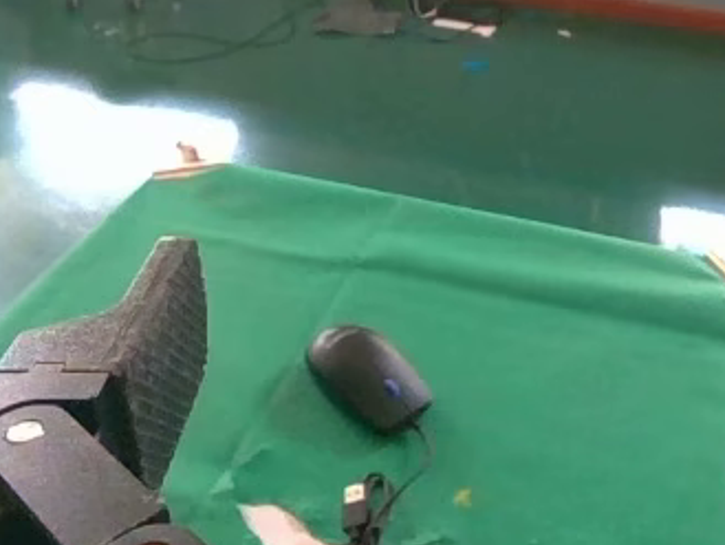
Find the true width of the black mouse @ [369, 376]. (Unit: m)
0.056

